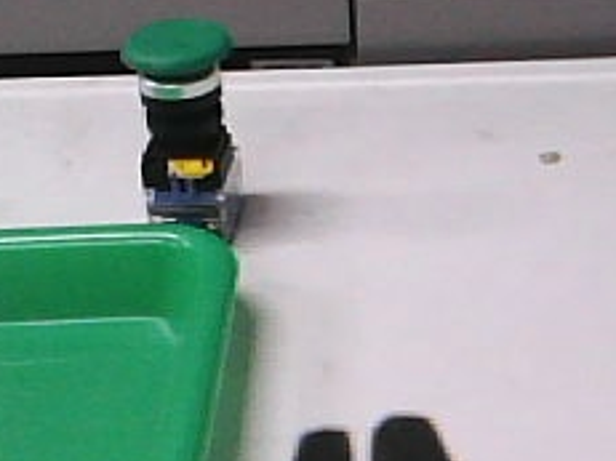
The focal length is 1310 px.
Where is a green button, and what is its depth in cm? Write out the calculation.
Pixel: (172, 49)
Opposite edges: (124, 49), (230, 49)
Apparent span = 230 - 124 = 106 px
Real span ≈ 3.7 cm
Distance = focal length * real span / apparent span = 1310 * 3.7 / 106 = 45.7 cm
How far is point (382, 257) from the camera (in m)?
0.47
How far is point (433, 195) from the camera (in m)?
0.51
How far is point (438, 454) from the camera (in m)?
0.10
